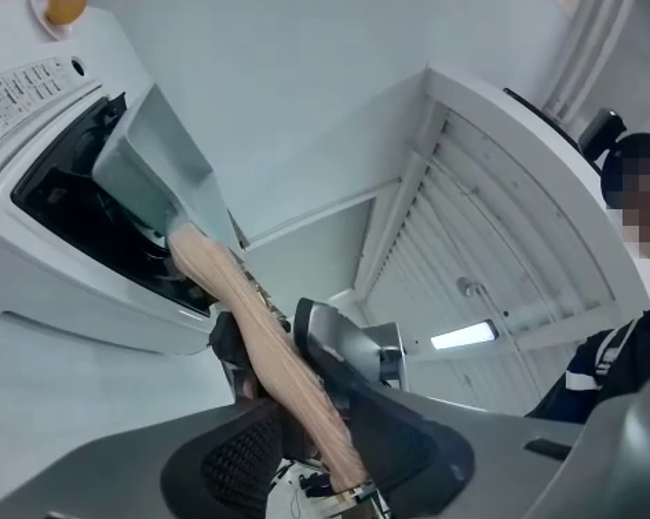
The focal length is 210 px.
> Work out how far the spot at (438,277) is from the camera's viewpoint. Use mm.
2530 millimeters
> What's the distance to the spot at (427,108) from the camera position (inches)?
55.6 inches
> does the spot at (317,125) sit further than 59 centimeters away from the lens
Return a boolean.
True
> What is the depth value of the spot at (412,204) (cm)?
248.1 centimeters
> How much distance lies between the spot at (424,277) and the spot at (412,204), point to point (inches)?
41.8 inches
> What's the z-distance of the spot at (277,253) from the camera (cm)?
260.6 centimeters
